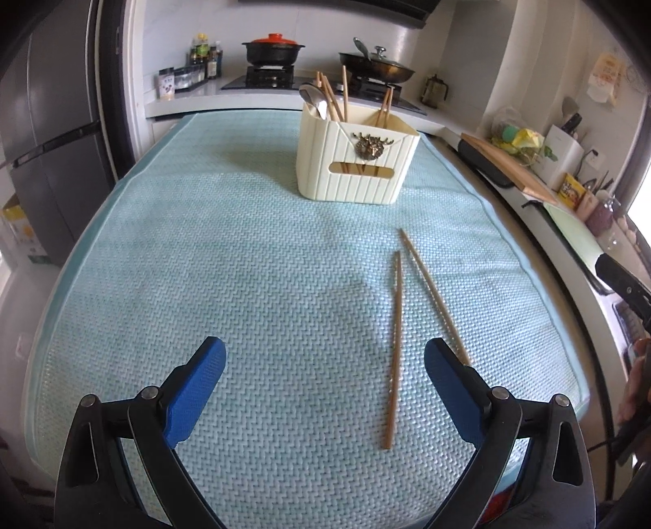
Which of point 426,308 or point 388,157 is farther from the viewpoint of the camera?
point 388,157

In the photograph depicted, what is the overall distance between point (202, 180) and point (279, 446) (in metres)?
0.378

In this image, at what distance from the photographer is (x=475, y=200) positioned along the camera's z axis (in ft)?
1.517

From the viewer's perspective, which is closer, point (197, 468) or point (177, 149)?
point (197, 468)

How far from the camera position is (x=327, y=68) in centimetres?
97.4

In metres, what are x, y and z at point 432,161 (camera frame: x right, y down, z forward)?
(0.291, -0.290, 0.585)

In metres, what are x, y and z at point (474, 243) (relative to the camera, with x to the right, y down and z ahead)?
(0.258, -0.045, 0.373)

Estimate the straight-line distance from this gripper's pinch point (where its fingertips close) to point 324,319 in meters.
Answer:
0.109

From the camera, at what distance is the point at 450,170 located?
1.865ft

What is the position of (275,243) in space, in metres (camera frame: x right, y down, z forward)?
(-0.058, -0.032, 0.297)

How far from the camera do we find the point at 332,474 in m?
0.146

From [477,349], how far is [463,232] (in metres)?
0.227

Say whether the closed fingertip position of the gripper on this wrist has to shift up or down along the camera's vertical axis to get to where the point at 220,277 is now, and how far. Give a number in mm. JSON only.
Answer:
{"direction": "up", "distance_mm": 26}

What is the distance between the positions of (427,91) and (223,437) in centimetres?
148.4

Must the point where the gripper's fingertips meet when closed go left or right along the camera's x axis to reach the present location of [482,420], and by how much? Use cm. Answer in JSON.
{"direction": "right", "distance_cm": 5.1}

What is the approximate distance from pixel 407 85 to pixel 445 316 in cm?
135.9

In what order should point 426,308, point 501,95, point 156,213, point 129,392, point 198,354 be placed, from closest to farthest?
1. point 198,354
2. point 129,392
3. point 426,308
4. point 156,213
5. point 501,95

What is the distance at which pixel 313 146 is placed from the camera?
0.988ft

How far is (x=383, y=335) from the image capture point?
0.764ft

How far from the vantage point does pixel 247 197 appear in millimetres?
349

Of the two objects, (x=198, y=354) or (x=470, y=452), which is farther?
(x=470, y=452)

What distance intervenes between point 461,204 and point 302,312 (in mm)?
406

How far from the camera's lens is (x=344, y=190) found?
0.355 metres

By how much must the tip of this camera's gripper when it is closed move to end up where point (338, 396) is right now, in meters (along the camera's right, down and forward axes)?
(0.012, 0.071, 0.060)

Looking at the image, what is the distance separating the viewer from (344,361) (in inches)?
8.40

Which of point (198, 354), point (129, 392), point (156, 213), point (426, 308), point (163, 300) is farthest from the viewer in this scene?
point (156, 213)

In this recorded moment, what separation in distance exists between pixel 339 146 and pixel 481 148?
551 millimetres
